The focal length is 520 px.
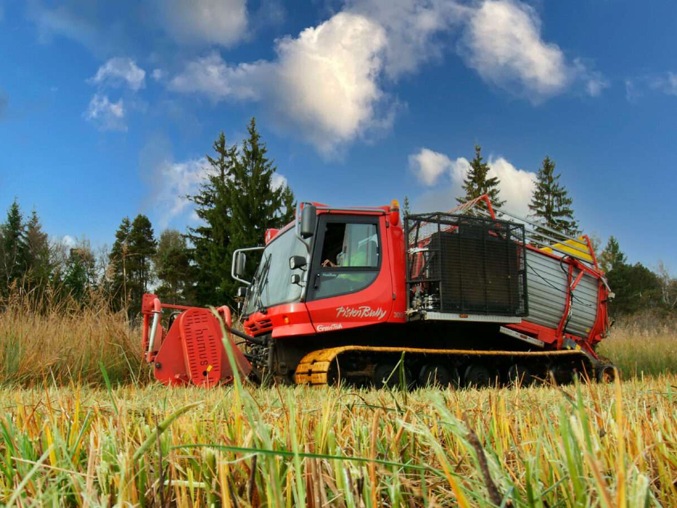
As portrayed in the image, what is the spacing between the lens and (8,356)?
22.2 feet

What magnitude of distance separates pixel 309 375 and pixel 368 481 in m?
5.82

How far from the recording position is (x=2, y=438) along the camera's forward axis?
63.4 inches

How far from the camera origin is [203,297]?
109 feet

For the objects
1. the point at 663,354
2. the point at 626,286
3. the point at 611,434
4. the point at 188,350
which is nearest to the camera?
the point at 611,434

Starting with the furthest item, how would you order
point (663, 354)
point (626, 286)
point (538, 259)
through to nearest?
point (626, 286), point (663, 354), point (538, 259)

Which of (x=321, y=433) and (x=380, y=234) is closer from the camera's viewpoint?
(x=321, y=433)

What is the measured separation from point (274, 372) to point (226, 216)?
29.4 m

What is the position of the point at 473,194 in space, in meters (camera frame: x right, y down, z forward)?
(12.48, -5.46, 47.82)

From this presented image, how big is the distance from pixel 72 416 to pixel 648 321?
131 feet

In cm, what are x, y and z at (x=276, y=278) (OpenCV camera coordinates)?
(-92, 36, 775)

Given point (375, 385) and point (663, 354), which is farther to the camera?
point (663, 354)

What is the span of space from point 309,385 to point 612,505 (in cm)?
593

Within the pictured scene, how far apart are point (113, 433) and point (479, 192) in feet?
160

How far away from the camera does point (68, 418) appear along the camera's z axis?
1.51 m

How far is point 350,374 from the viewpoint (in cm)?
677

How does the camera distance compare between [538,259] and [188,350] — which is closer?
[188,350]

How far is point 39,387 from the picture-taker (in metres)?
5.75

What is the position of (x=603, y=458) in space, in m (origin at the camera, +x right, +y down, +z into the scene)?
(0.52, 0.40, 1.02)

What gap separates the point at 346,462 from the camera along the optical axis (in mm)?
1093

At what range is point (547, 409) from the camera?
6.70ft

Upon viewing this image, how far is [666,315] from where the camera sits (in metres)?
39.9

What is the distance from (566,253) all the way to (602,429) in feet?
28.3
